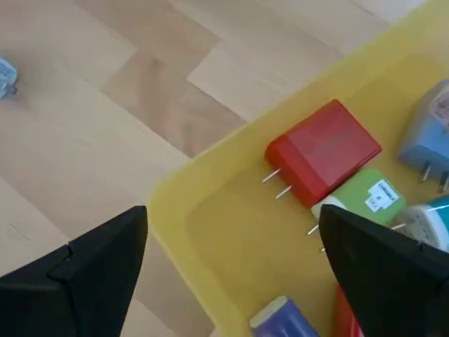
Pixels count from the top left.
- To protect a centred gripper from the red plug adapter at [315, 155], on which side should a bumper pad go, left or right?
- right
- Looking from the camera, where would a wedge on the red plug adapter stop it from drifting sideways into the blue block at [431, 146], right or left?
- right
